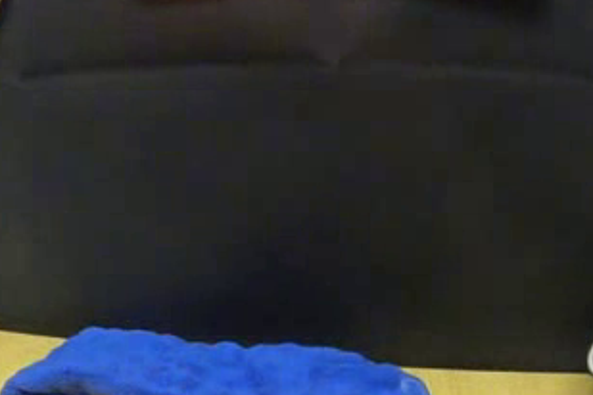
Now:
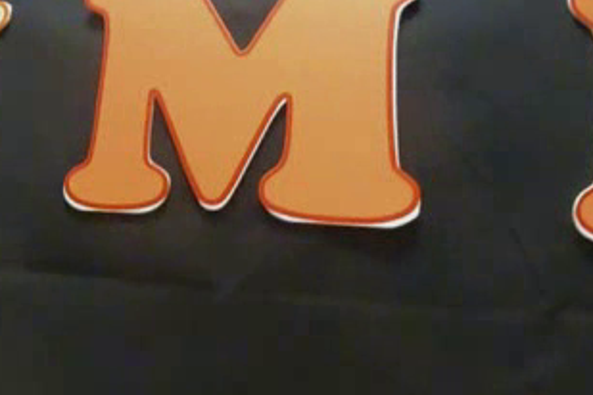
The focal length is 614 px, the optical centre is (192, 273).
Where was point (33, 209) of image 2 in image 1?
[95, 6]
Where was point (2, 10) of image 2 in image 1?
out of view
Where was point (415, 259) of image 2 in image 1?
[545, 25]
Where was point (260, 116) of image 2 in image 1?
out of view
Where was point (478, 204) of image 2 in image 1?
out of view
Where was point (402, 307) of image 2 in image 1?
[537, 83]
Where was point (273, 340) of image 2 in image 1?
[395, 125]
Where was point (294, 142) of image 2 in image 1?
out of view
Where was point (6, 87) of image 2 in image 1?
out of view
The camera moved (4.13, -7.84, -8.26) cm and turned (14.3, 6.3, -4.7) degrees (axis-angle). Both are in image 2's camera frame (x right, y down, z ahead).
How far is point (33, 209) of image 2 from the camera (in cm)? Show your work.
In image 1: (95, 6)
Lens distortion: too large to triangulate
Estimated depth ≈ 67.1 cm
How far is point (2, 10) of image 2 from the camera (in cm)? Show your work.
In image 1: out of view, so can't triangulate
Estimated depth ≈ 71.0 cm
